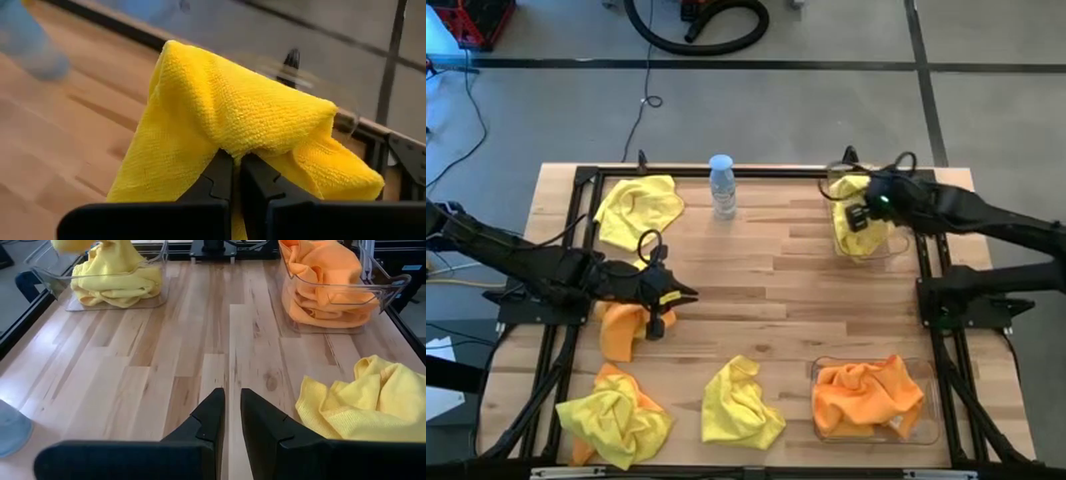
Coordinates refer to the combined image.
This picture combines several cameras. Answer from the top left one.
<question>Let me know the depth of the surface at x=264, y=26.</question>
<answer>Somewhere near 1.63 meters.</answer>
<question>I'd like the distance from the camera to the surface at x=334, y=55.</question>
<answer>It's 1.55 meters away.</answer>
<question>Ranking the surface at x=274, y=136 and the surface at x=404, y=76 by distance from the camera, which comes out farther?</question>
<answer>Farther: the surface at x=404, y=76</answer>
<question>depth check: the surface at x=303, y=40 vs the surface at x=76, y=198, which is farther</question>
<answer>Probably the surface at x=303, y=40.</answer>
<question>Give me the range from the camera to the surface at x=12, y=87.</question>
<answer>Roughly 0.34 meters from the viewpoint.</answer>
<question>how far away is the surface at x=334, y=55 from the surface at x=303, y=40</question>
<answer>I get 0.24 meters.</answer>
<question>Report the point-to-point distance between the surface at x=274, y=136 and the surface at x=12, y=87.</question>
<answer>I get 0.43 meters.</answer>
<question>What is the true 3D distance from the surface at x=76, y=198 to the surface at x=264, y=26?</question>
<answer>About 1.67 meters apart.</answer>
